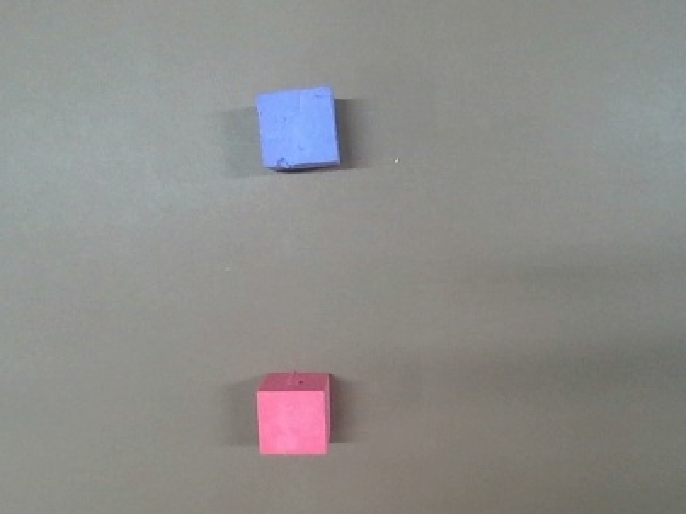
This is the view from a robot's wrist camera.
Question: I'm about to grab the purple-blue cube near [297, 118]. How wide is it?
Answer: roughly 6.1 cm

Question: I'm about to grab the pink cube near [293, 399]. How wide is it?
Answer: roughly 6.3 cm

